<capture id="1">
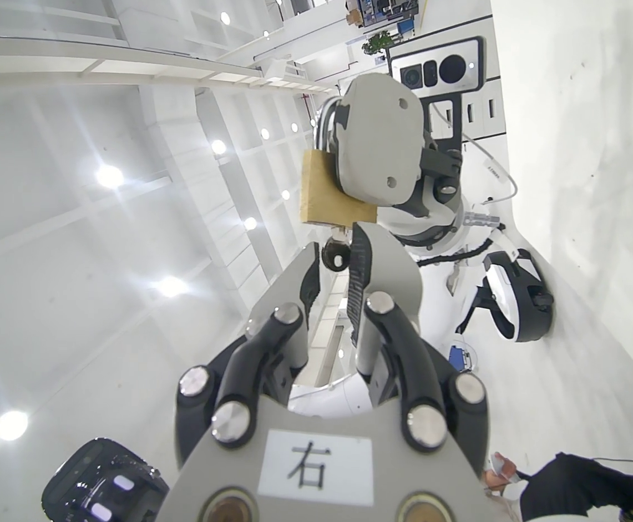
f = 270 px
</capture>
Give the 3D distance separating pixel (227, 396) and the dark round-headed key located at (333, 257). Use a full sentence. In the real scene, pixel (227, 396) and the dark round-headed key located at (333, 257) are separated by 0.1 m, point to point.
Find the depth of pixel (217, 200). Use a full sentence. The distance between the lens and pixel (217, 200) is 4.3 m.
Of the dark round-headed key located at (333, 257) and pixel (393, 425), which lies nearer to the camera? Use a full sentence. Of the dark round-headed key located at (333, 257) and pixel (393, 425), the lower depth value goes to pixel (393, 425).
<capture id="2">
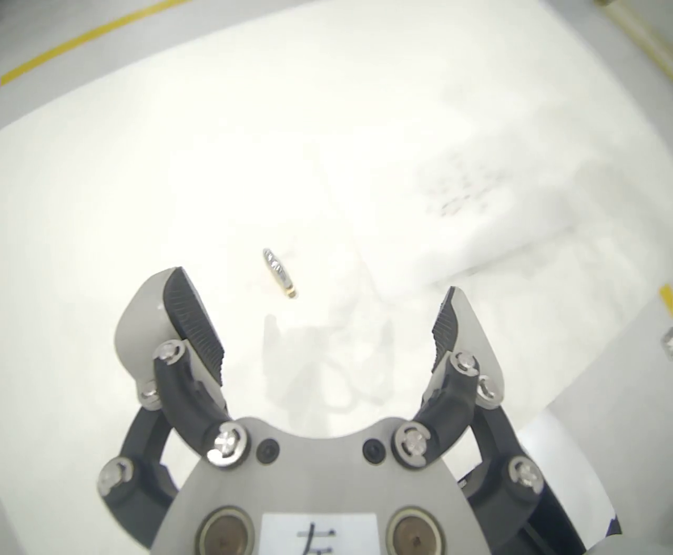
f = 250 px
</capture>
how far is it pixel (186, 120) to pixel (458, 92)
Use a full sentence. Pixel (186, 120) and pixel (458, 92) sit about 0.3 m from each other.
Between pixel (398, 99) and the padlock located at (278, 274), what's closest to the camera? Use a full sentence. From the camera's viewpoint, the closer of pixel (398, 99) and the padlock located at (278, 274) is the padlock located at (278, 274).
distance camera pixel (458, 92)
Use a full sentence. The scene depth at pixel (458, 92) is 0.3 m.
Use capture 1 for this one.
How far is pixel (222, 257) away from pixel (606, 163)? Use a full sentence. In the real scene, pixel (222, 257) and pixel (606, 163) are separated by 4.5 m, point to point.
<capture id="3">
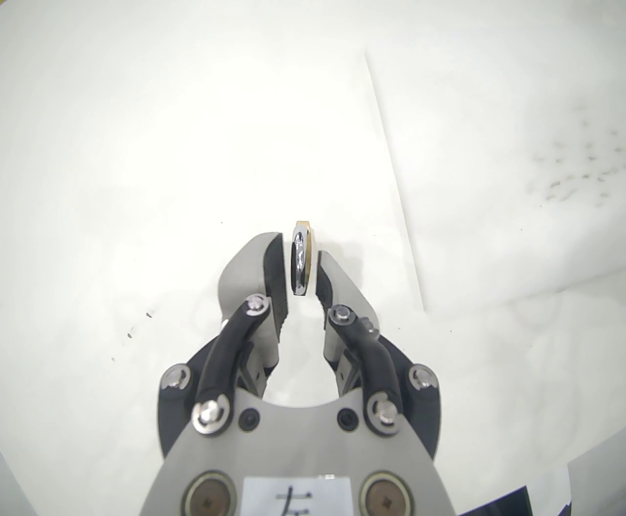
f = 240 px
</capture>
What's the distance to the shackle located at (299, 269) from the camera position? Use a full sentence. The z-distance from the camera to the shackle located at (299, 269) is 0.1 m.
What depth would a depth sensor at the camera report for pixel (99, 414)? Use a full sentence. Along the camera's viewing axis, pixel (99, 414) is 0.2 m out.
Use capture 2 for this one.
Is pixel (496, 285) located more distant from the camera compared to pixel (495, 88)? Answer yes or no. No.
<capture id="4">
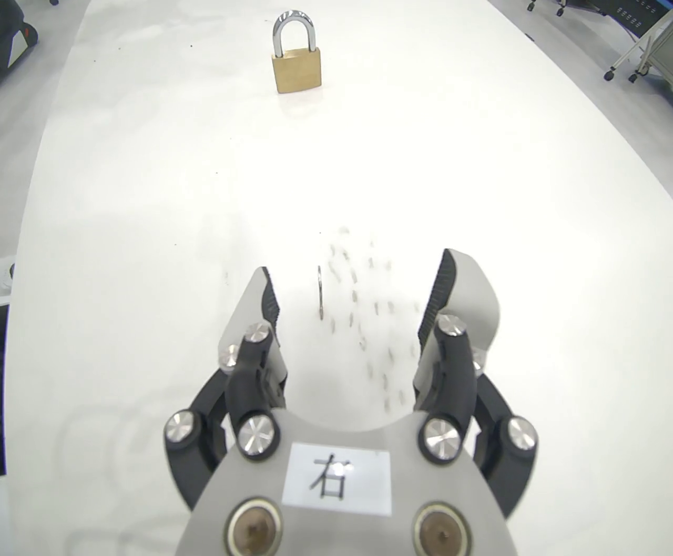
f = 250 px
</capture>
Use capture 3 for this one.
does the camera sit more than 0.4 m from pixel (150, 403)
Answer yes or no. No.
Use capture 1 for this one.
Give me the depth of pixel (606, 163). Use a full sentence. The distance between the lens and pixel (606, 163) is 0.2 m.
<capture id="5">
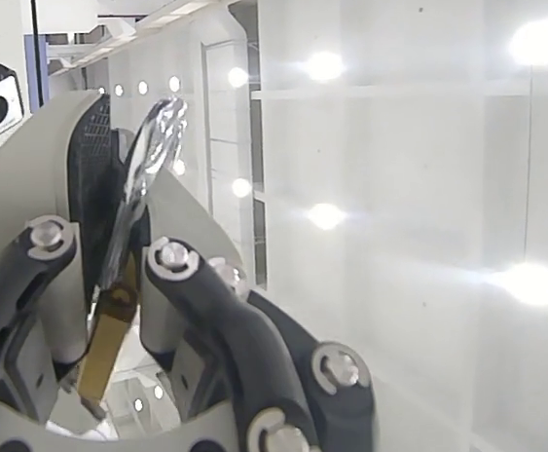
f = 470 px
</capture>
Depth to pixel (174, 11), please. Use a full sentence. Pixel (174, 11) lies at roughly 9.1 m from the camera.
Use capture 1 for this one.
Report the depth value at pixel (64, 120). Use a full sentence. Looking through the camera, pixel (64, 120) is about 2.7 m away.
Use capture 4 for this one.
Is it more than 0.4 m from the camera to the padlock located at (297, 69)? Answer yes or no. No.
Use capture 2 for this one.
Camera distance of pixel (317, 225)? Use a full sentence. Looking through the camera, pixel (317, 225) is about 0.3 m away.
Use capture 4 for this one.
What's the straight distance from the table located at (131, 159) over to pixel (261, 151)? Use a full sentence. From the table located at (131, 159) to pixel (261, 151) it is 0.1 m.
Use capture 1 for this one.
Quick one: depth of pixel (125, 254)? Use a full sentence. The distance from the camera to pixel (125, 254) is 3.2 m.
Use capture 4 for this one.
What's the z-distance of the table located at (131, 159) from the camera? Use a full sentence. The camera is separated from the table located at (131, 159) by 0.2 m.
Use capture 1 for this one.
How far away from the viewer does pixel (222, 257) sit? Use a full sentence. Judging by eye, pixel (222, 257) is 4.3 m from the camera.
